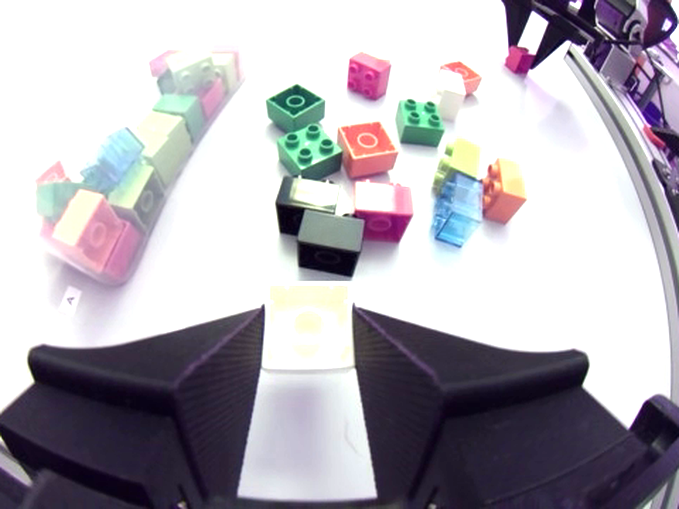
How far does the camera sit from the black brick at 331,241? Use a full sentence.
The camera's distance to the black brick at 331,241 comes out to 153 mm.
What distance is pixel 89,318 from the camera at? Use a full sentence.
Along the camera's viewing axis, pixel 89,318 is 151 mm out.
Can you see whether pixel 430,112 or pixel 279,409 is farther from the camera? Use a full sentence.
Between pixel 430,112 and pixel 279,409, the object deeper in the scene is pixel 430,112.
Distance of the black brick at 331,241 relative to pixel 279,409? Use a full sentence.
In the real scene, pixel 279,409 and the black brick at 331,241 are separated by 88 mm, point to point.
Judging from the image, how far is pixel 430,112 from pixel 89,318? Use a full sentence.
distance from pixel 430,112 to pixel 89,318 is roughly 279 mm
